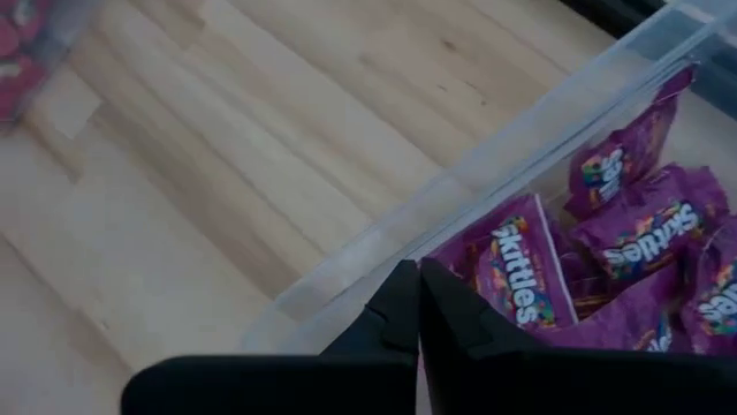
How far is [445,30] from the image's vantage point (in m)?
0.25

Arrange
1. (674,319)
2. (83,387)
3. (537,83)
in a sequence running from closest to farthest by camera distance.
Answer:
(674,319) → (537,83) → (83,387)

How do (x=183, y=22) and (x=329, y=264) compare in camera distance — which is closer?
(x=329, y=264)

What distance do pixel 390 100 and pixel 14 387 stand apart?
14.02 inches

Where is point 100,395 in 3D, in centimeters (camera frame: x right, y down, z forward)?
(-20.0, 13.7, 27.3)

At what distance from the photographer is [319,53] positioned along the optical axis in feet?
0.86

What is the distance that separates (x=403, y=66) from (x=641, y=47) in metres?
0.15

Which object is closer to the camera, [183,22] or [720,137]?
[720,137]

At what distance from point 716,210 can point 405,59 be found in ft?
0.66

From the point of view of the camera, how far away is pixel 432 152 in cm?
24.6

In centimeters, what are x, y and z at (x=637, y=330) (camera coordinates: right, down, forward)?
(14.1, 6.4, 19.6)

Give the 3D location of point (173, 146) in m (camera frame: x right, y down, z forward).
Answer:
(-0.147, -0.046, 0.274)

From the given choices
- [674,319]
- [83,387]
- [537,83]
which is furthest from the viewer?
[83,387]

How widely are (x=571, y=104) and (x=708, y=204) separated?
9.2cm

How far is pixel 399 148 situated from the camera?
24.9 centimetres

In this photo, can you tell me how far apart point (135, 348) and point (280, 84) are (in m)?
0.22

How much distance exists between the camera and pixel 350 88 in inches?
10.10

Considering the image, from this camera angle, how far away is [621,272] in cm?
20.6

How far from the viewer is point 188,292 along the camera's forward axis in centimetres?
26.6

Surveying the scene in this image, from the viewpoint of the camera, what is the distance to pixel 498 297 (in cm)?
19.5

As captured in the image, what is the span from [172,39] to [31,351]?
0.26 metres

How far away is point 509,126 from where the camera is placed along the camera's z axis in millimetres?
239

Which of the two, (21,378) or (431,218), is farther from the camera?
(21,378)
